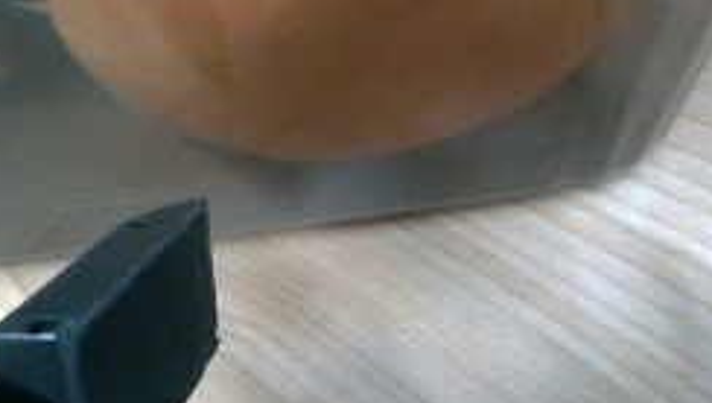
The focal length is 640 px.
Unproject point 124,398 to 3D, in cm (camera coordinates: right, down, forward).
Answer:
(-2.3, 2.0, 6.6)

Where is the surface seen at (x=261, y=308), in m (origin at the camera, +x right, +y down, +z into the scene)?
(-0.019, 0.022, 0.135)

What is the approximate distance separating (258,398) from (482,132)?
0.066 meters

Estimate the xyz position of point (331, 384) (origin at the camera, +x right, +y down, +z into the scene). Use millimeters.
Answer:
(-5, 35, 123)

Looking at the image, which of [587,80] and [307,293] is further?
[307,293]

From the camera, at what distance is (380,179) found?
130 mm

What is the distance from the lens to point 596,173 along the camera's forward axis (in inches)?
5.45

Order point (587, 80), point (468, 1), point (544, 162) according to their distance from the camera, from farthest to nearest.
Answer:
1. point (544, 162)
2. point (587, 80)
3. point (468, 1)

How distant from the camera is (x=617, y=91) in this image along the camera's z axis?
0.116 metres

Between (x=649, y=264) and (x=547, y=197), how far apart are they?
26 millimetres

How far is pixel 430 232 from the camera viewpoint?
0.140 metres

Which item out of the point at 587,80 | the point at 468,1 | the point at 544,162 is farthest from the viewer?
the point at 544,162

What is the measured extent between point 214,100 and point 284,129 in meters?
0.013

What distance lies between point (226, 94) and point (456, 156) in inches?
1.86

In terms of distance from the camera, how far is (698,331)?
118 mm

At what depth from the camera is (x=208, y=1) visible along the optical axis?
3.49 inches

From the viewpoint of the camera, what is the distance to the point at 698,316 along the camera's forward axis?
119mm

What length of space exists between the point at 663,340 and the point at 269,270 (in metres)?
0.082

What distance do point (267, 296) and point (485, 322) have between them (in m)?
0.046

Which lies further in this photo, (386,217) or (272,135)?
(386,217)

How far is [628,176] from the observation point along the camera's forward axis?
5.54 inches

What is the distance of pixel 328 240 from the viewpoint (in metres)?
0.142

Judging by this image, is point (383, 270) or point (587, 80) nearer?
point (587, 80)
